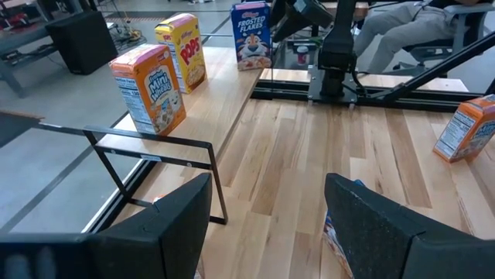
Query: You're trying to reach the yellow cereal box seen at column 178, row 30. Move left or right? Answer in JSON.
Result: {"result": "left"}
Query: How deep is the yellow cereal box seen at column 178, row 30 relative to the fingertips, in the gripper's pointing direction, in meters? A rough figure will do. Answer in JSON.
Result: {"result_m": 0.36}
